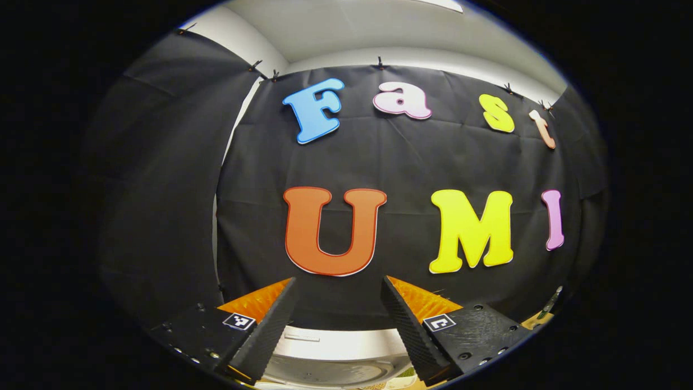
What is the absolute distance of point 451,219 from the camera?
50.4 cm

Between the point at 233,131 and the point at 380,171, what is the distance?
2.223 ft

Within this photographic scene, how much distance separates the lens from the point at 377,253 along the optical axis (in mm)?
509

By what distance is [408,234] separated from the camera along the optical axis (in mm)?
515

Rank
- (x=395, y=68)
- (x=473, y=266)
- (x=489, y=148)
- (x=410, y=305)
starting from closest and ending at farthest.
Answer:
(x=410, y=305) < (x=473, y=266) < (x=489, y=148) < (x=395, y=68)

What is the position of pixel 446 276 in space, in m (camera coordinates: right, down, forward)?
(0.323, 0.295, 0.451)

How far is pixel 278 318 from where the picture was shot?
0.082m

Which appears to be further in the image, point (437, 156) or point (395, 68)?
point (395, 68)

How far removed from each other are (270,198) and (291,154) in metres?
0.198

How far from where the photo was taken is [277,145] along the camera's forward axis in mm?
640

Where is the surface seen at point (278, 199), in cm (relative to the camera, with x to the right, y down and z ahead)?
(-23.5, 1.6, 58.4)

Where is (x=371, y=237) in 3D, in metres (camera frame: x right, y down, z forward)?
(0.077, 0.147, 0.525)

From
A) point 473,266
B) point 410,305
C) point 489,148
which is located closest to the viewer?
point 410,305

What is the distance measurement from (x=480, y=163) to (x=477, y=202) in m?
0.181

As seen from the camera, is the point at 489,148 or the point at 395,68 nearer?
the point at 489,148

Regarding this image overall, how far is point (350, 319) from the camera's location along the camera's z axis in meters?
0.450

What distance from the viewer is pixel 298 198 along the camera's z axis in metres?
0.579

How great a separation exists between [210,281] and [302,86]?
1.034 m

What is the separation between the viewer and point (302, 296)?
488mm

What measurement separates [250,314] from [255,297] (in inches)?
1.00

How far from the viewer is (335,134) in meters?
0.630

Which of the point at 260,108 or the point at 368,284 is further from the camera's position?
the point at 260,108

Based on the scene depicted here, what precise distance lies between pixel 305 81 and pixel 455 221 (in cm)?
96.8
